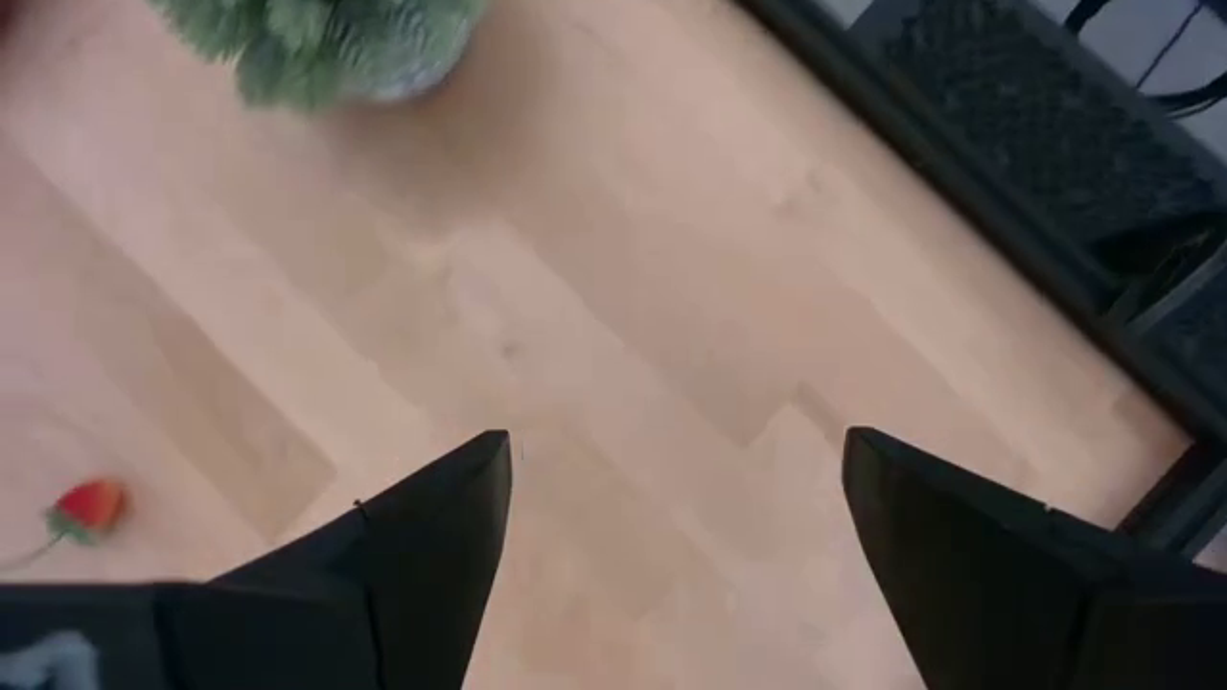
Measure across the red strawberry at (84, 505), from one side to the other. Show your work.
Physical span ≈ 2.7 cm
Opposite edges: (69, 490), (108, 529)
Span in pixels = sqrt((108 - 69)^2 + (529 - 490)^2) = 55 px
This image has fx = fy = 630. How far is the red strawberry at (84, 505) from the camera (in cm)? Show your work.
Depth = focal length * physical span / span in pixels = 630 * 2.7 / 55 = 30.9 cm
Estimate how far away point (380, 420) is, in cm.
31.0
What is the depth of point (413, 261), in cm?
31.4
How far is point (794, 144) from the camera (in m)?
0.32
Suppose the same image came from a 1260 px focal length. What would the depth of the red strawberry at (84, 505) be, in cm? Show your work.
Depth = focal length * physical span / span in pixels = 1260 * 2.7 / 55 = 61.9 cm
